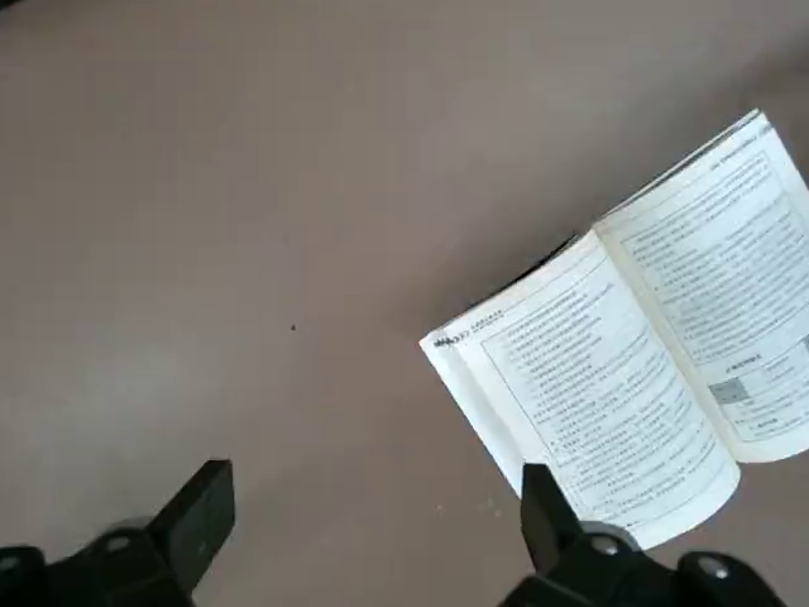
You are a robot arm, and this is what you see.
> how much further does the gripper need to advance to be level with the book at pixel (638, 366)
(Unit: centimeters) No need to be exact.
About 21 centimeters.
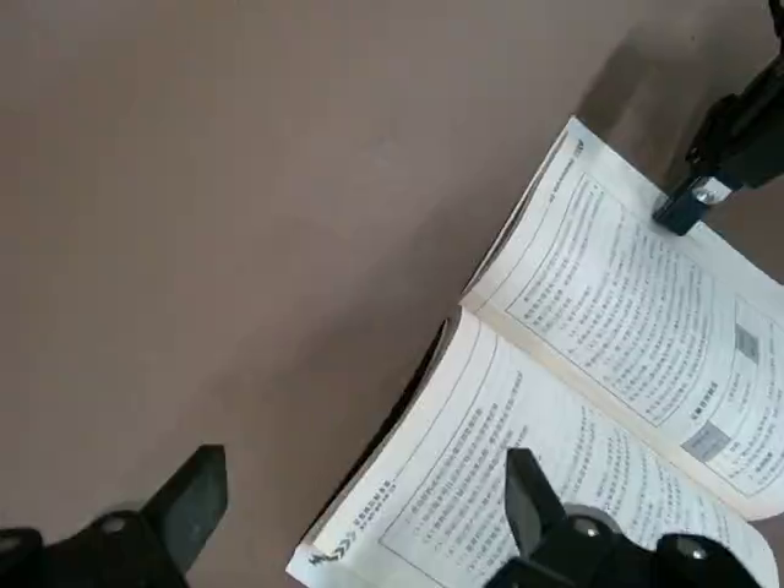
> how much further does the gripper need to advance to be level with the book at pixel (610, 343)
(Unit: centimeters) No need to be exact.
About 12 centimeters.
